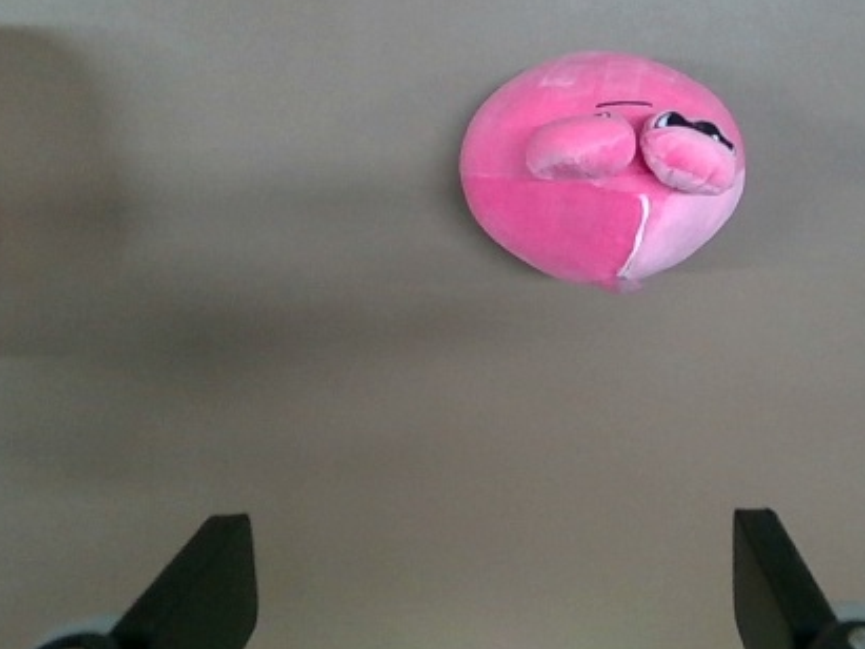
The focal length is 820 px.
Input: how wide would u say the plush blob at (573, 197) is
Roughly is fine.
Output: Approx. 6 in
